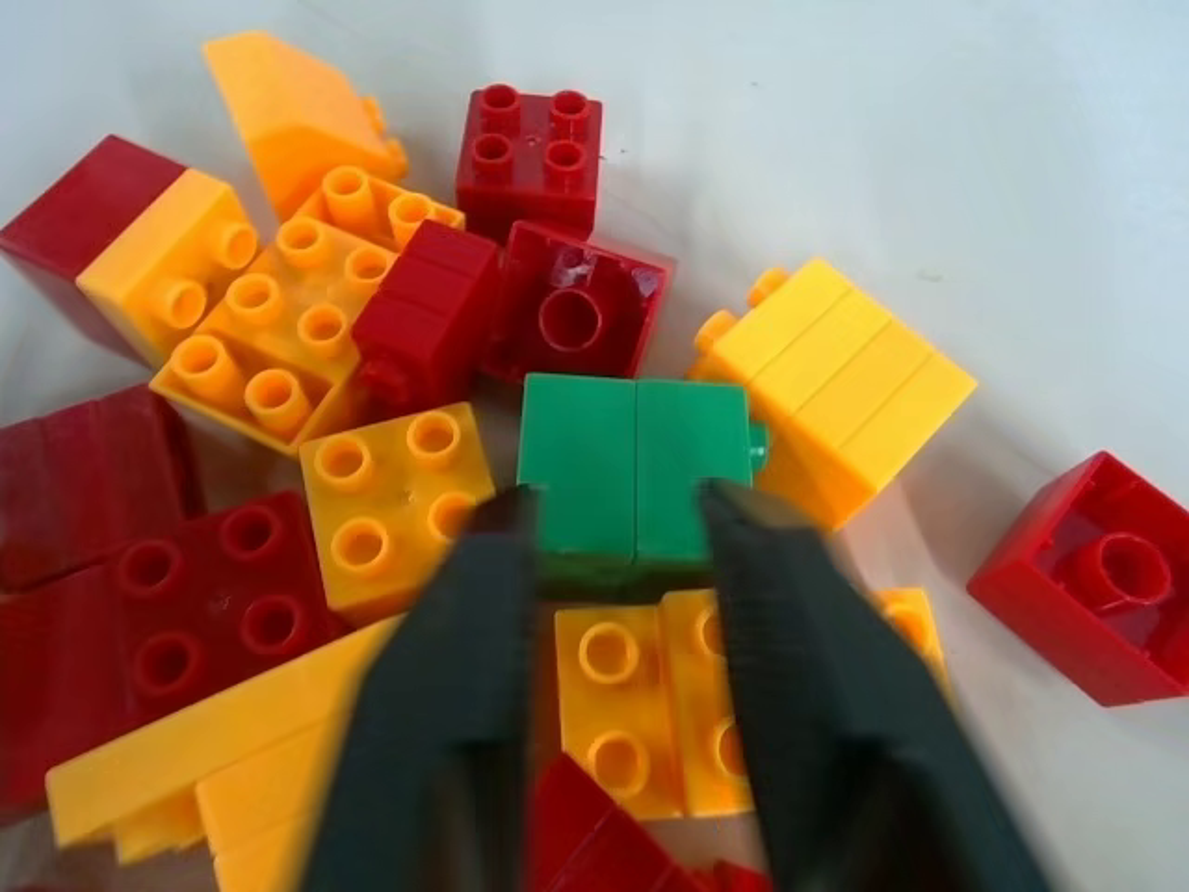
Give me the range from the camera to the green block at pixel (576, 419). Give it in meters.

0.12 m

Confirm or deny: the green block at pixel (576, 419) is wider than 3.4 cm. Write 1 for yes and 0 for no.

0

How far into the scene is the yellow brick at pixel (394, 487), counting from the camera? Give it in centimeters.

12 cm

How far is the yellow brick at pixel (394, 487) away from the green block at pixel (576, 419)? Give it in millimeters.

31 mm

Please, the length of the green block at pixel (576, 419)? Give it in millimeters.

32 mm

